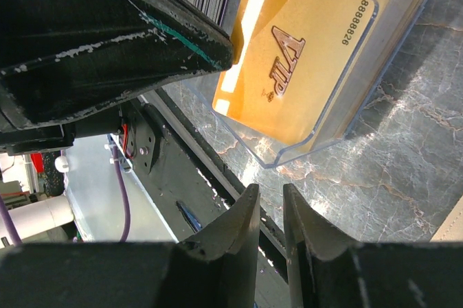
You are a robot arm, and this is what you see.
- Fingertips: closer than 30mm to the gold credit card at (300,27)? (yes/no)
- no
